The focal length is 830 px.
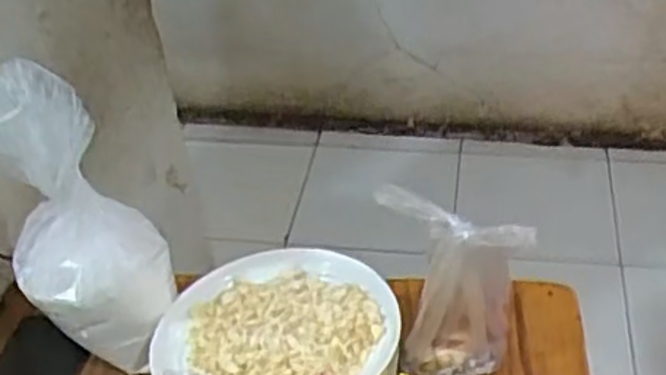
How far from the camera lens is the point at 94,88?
1092 millimetres

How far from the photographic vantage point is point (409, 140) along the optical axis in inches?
88.17

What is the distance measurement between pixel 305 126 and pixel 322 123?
0.045 metres

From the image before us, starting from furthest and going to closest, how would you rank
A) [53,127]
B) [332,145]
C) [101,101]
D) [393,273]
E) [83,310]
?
[332,145] > [393,273] > [101,101] > [83,310] > [53,127]

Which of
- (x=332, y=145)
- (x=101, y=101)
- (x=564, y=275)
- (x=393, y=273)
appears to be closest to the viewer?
(x=101, y=101)

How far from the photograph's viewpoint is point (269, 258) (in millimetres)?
817

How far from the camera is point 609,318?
169.0 cm

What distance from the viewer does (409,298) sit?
0.822 meters

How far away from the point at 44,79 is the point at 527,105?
1.703m

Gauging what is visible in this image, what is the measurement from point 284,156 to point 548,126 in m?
0.705

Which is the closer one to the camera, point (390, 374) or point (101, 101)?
point (390, 374)

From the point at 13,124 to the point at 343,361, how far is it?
31.6 cm

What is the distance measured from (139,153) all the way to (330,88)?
3.589 feet

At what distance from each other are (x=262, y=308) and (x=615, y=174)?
1535 millimetres

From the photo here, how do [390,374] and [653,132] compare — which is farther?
[653,132]

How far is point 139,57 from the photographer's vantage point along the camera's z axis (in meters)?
1.188

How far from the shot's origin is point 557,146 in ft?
6.979

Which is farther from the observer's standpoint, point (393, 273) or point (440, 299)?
point (393, 273)

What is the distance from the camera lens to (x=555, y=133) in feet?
7.136

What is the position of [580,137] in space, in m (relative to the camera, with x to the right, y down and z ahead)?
(0.668, -0.135, 2.202)

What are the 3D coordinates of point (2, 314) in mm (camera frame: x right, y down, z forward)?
(-320, 124, 840)

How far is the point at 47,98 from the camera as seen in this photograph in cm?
64.7

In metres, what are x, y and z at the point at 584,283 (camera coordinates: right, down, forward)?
(0.557, 0.213, 1.794)
